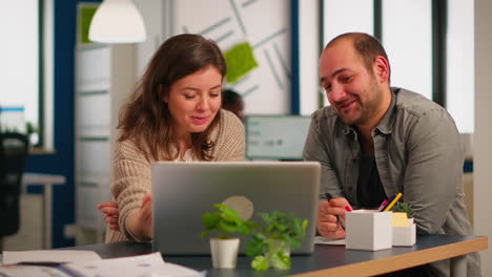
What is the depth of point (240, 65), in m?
6.652
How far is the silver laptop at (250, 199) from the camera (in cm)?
198.3
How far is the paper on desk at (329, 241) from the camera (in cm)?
222.3
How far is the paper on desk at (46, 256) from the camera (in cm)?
199.3
